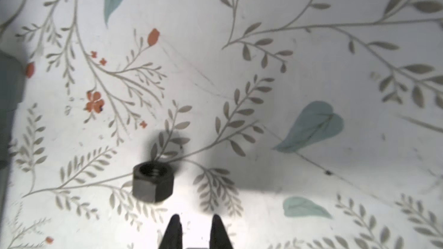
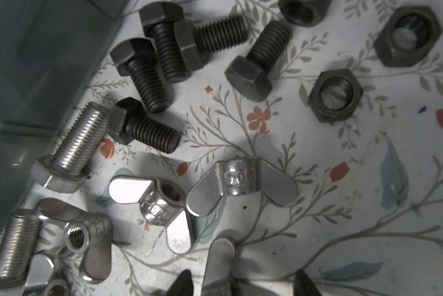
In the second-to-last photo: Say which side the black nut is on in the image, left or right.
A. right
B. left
B.
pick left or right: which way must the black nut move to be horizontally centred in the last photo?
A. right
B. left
B.
